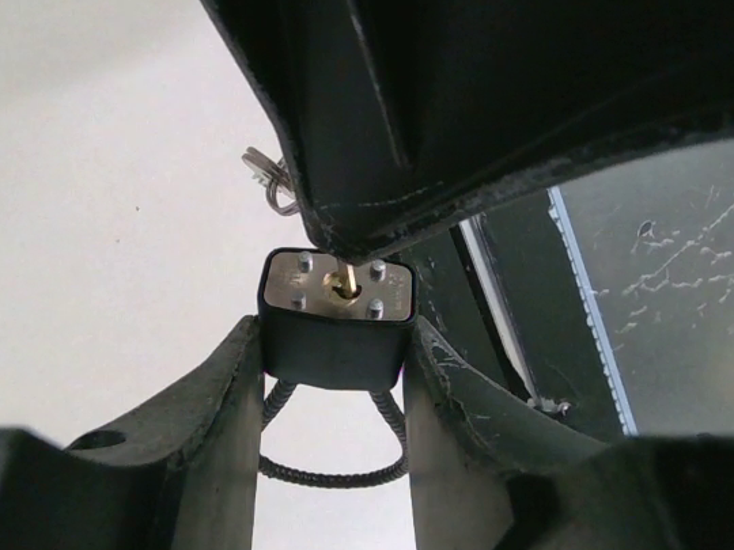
- Please report the distance between the lens and the point at (462,418).
- 0.084 m.
- Am I right that the point at (159,147) is closer to the camera than the point at (487,504), or not? Answer yes or no.
- No.
- How far from the camera would you say the point at (345,29) is?
- 0.069 m.
- I'm trying to tell which is farther from the camera, the point at (683,499) or the point at (428,61).
- The point at (428,61).
- What's the range from the camera to the point at (655,541)?
- 0.036 m.
- How far is the point at (462,418) located from the point at (487,504)?
- 0.023 m.
